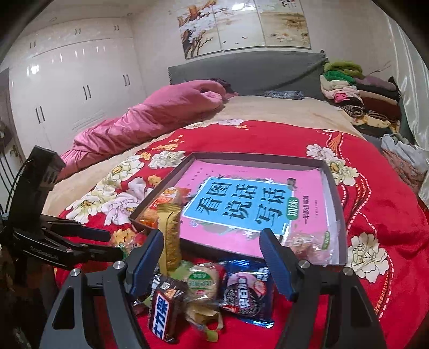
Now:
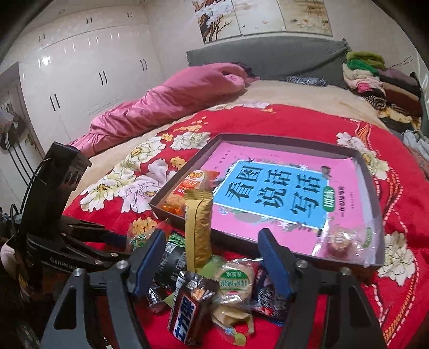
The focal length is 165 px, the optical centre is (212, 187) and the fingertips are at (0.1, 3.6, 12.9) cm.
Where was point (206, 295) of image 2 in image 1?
[177, 294]
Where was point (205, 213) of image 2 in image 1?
[174, 223]
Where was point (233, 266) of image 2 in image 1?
[199, 269]
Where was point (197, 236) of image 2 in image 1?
[168, 243]
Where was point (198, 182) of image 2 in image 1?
[171, 198]
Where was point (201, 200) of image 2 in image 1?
[171, 212]
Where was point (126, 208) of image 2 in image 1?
[108, 222]
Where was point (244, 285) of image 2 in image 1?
[209, 285]
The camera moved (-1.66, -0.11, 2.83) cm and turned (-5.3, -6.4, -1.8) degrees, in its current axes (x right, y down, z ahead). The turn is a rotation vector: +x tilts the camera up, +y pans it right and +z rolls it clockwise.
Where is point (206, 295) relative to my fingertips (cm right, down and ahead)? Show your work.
Same point in image 1: (177, 294)
Lens distortion: too large to triangulate
Estimated depth ≈ 11.4 cm
Right of the camera ≈ -0.5 cm
Down from the camera ≈ 8.8 cm
From the fingertips = (right, down, depth) - fingertips = (-0.5, 8.8, 11.4) - (0.1, 3.6, 12.9) = (-0.6, 5.2, -1.5) cm
Between the fingers? no
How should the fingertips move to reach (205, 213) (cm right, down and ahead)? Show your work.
Same point in image 1: (174, 223)
Lens distortion: too large to triangulate
Estimated depth ≈ 14.5 cm
Right of the camera = (x - centre x) × depth / focal length = (205 - 212) × 14.5 / 165 = -0.6 cm
Down from the camera = (y - centre y) × depth / focal length = (213 - 187) × 14.5 / 165 = 2.3 cm
From the fingertips = (right, down, depth) - fingertips = (-0.6, 2.3, 14.5) - (0.1, 3.6, 12.9) = (-0.7, -1.3, 1.6) cm
Between the fingers? no
